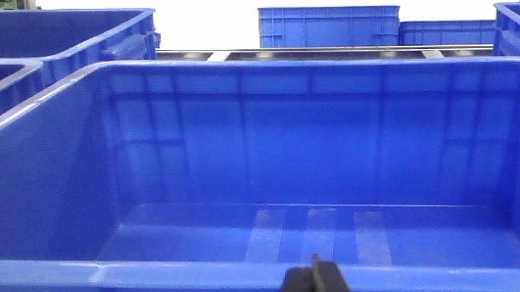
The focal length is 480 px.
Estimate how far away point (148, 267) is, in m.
0.192
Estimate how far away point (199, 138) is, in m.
0.499
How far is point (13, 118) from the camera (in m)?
0.346
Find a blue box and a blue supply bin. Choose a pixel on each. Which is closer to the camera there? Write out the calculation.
Blue box: pixel (440, 32), depth ≈ 179.4 cm
Blue supply bin: pixel (366, 25), depth ≈ 147.1 cm
Compare the depths: 147.1 < 179.4
Answer: blue supply bin
